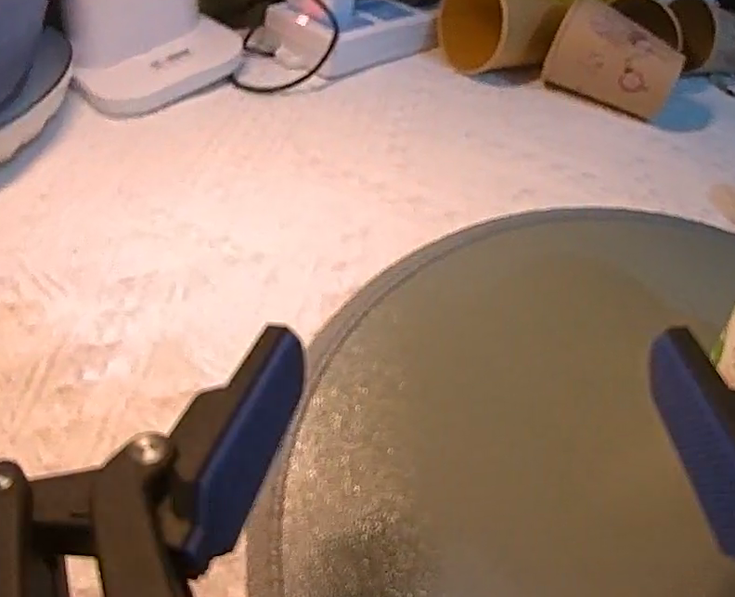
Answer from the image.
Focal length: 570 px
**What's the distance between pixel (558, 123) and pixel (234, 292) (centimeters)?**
roughly 23.2 cm

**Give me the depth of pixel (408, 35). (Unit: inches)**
roughly 14.2 in

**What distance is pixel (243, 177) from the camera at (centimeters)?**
roughly 25.7 cm

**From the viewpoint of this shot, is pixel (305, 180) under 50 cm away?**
yes

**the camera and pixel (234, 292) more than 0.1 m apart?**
yes

